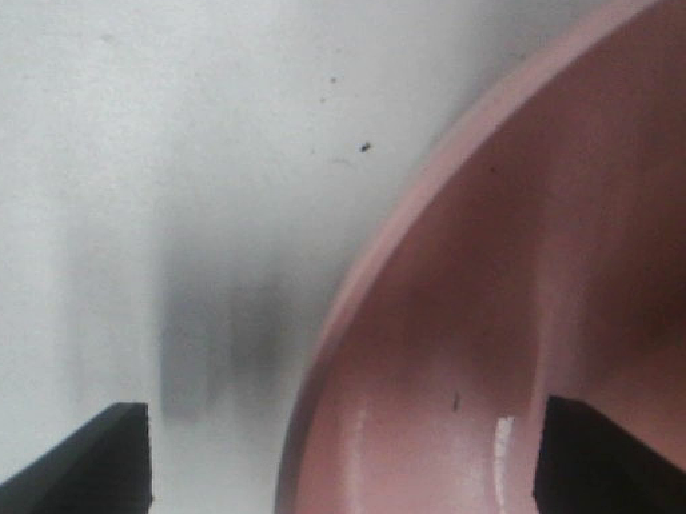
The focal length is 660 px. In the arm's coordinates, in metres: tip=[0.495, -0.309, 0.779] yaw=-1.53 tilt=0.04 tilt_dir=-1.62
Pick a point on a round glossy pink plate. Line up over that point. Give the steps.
Round glossy pink plate: at (559, 255)
Spot straight below the gripper: (341, 410)
Offset right in the image ≈ 0.040 m
Offset up in the image ≈ 0.032 m
Image right, in the arm's axes = (cos(yaw), sin(yaw)) = (cos(-1.53), sin(-1.53)) = (0.041, -0.999)
Image up, in the arm's axes = (-sin(yaw), cos(yaw)) = (0.999, 0.041)
Move = offset right × image right + offset up × image up = 0.040 × (0.041, -0.999) + 0.032 × (0.999, 0.041) = (0.034, -0.039) m
Target = tip + move = (0.495, -0.309) + (0.034, -0.039) = (0.529, -0.348) m
Length of the move = √(0.034² + (-0.039)²) = 0.052 m
Already lined up (within 0.02 m)? 0.052 ≥ 0.02, so no
